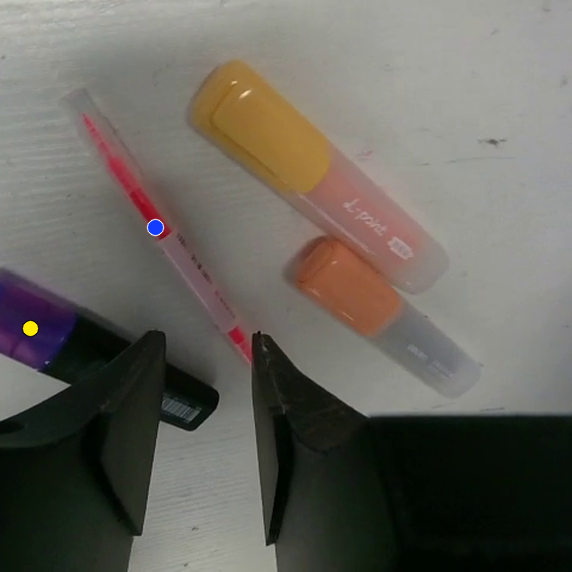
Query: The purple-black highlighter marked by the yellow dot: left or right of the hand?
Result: Left
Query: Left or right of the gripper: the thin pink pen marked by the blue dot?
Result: Left
